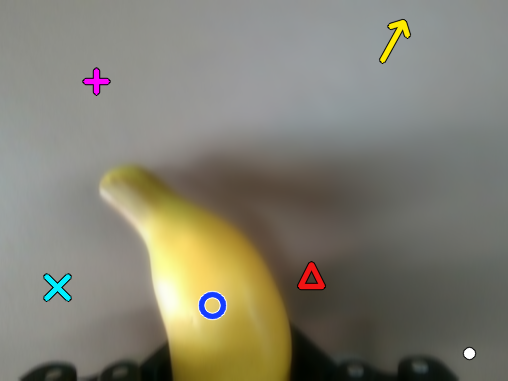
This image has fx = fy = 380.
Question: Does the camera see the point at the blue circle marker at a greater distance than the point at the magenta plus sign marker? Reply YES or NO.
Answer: NO

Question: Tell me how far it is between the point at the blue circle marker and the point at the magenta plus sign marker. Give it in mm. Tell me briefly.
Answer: Just about 101 mm.

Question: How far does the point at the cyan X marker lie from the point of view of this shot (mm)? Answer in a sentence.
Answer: I'd estimate 166 mm.

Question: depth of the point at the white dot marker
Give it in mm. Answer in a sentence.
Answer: It's roughly 150 mm from the lens.

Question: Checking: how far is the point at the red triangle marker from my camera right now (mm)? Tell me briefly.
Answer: Depth: 152 mm.

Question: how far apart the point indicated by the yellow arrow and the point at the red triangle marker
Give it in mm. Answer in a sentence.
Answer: I'd say 102 mm.

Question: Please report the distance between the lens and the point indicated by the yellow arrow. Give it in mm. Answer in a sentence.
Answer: The point indicated by the yellow arrow sits about 134 mm away.

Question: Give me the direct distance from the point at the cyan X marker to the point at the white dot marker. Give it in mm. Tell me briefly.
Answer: 176 mm

